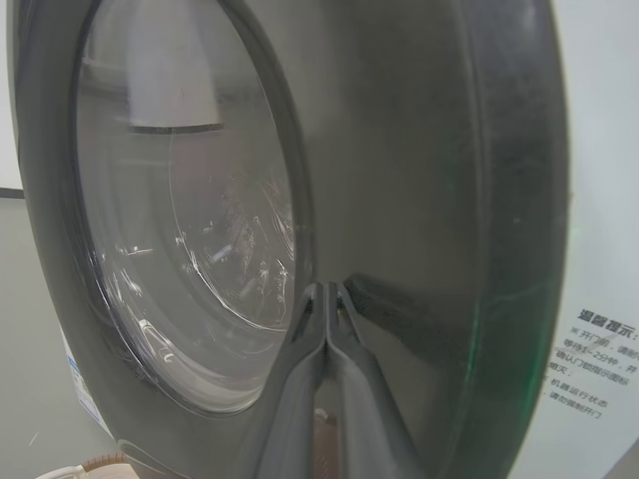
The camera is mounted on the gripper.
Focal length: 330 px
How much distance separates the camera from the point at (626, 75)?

~13.1 centimeters

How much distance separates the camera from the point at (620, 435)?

~14.3 centimeters

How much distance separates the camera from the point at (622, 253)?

~14.3 centimeters

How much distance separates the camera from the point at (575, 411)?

~16.3 centimeters

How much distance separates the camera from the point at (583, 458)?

~15.5 centimeters

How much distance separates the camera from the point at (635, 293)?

~14.2 centimeters

